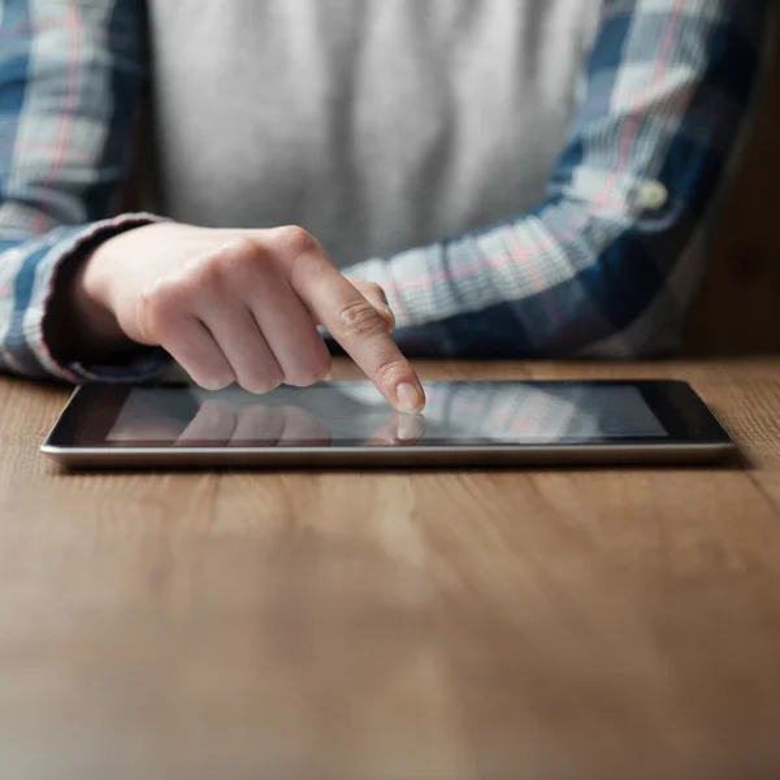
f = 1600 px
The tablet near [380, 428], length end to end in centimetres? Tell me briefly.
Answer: 23.5 centimeters end to end.
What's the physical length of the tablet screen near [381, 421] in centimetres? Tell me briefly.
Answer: Best guess, 19.4 centimeters.
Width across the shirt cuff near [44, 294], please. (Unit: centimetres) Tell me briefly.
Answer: Maybe 6.2 centimeters.
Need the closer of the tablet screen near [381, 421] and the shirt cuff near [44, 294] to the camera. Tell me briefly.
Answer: The closer one is the tablet screen.
